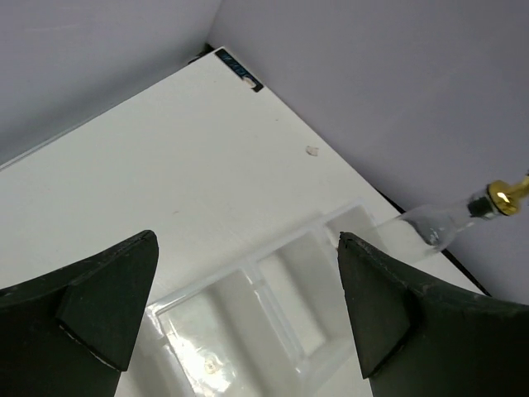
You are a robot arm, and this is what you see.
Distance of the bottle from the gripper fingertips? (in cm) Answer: 28.7
